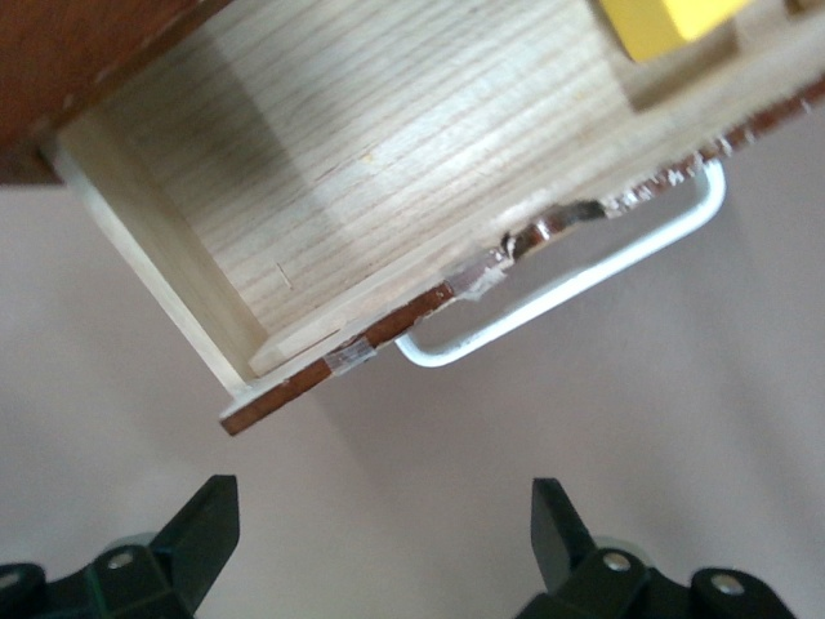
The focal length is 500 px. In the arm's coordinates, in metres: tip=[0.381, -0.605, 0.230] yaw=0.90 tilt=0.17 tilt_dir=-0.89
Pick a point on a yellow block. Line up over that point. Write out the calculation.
Yellow block: pixel (651, 26)
Going straight down, the gripper lands at: (414, 318)
Gap right in the picture ~ 0.105 m
Gap up in the picture ~ 0.162 m
Picture right, in the arm's axes = (cos(yaw), sin(yaw)) = (cos(0.90), sin(0.90)) = (0.622, 0.783)
Picture up, in the arm's axes = (-sin(yaw), cos(yaw)) = (-0.783, 0.622)
Move = gap right * picture right + gap up * picture up = 0.105 * (0.622, 0.783) + 0.162 * (-0.783, 0.622) = (-0.062, 0.183) m
Target = tip + move = (0.381, -0.605) + (-0.062, 0.183) = (0.319, -0.422) m
Length of the move = sqrt((-0.062)**2 + 0.183**2) = 0.193 m
Lined up before moving (within 0.02 m)? 0.193 >= 0.02, so no
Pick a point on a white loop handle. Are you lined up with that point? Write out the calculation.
White loop handle: pixel (574, 283)
Going straight down, the gripper lands at: (414, 318)
Gap right in the picture ~ 0.083 m
Gap up in the picture ~ 0.055 m
Picture right, in the arm's axes = (cos(yaw), sin(yaw)) = (cos(0.90), sin(0.90)) = (0.622, 0.783)
Picture up, in the arm's axes = (-sin(yaw), cos(yaw)) = (-0.783, 0.622)
Move = gap right * picture right + gap up * picture up = 0.083 * (0.622, 0.783) + 0.055 * (-0.783, 0.622) = (0.009, 0.099) m
Target = tip + move = (0.381, -0.605) + (0.009, 0.099) = (0.390, -0.506) m
Length of the move = sqrt(0.009**2 + 0.099**2) = 0.099 m
Lined up (within 0.02 m)? 0.099 >= 0.02, so no
